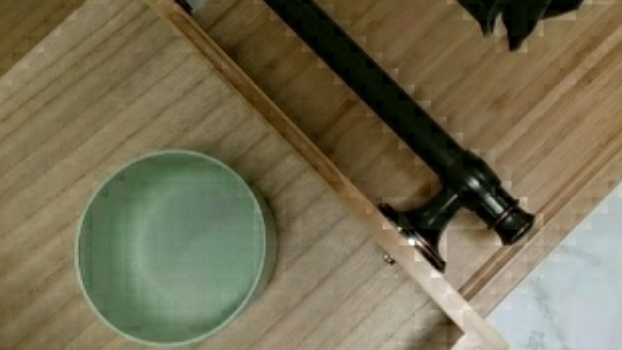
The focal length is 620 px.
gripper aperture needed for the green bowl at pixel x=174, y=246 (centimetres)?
~11.5 cm
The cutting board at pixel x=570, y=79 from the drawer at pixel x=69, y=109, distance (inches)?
~13.7 in
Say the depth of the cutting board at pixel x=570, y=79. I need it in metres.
~0.435 m
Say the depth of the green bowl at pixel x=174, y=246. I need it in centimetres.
~40.4 cm
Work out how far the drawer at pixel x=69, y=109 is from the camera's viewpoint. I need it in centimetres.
~42.8 cm
